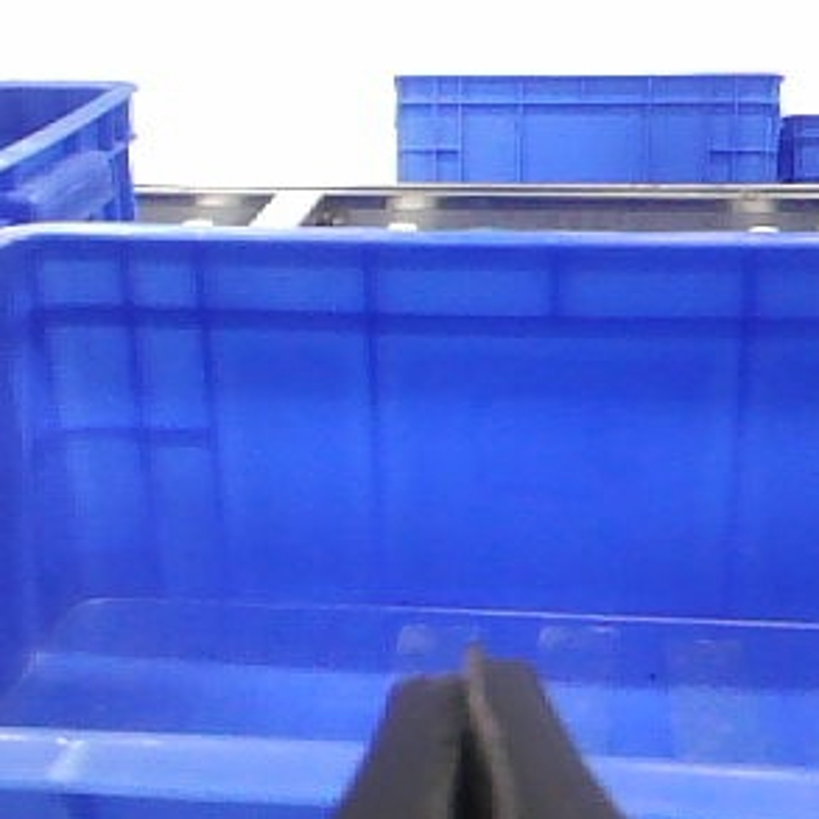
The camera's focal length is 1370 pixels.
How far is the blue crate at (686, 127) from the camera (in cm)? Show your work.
Real span ≈ 41.7 cm
Edge pixels: (398, 129), (775, 129)
Span in the image = 775 - 398 = 377 px
Depth = focal length × real span / span in the image = 1370 × 41.7 / 377 = 151.5 cm
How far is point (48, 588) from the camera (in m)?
0.549
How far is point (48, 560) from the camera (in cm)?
54.7
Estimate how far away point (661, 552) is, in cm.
53.5
